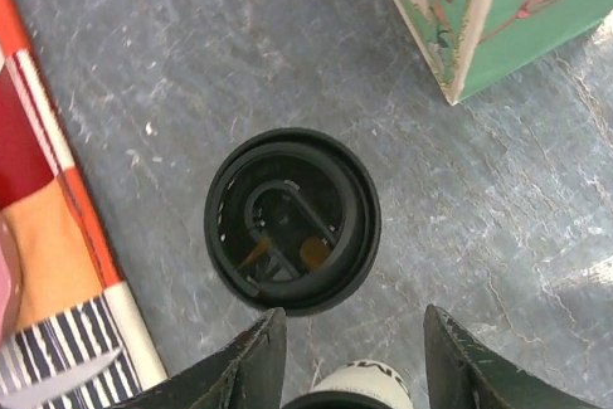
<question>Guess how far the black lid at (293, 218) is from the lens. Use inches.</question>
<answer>8.9 inches</answer>
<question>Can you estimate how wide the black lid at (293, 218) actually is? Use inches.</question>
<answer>3.2 inches</answer>
